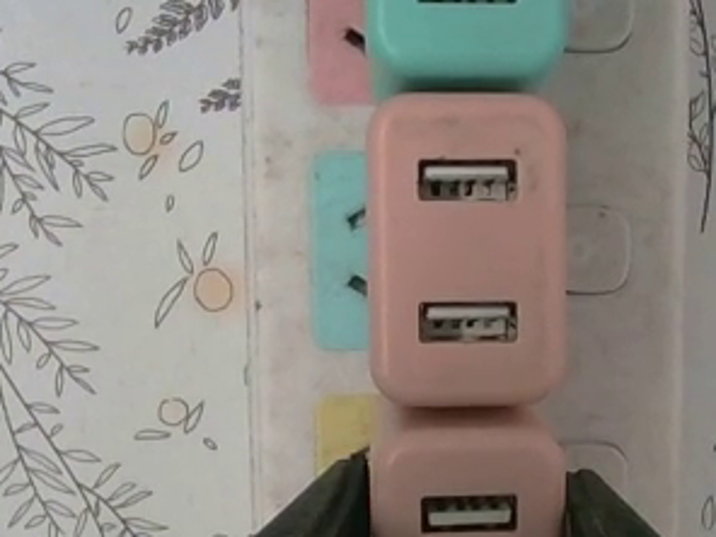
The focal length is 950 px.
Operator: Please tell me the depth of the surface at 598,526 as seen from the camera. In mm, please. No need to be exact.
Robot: ~108 mm
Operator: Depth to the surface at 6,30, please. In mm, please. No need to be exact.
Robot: ~202 mm
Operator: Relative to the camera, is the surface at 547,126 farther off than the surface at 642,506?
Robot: Nope
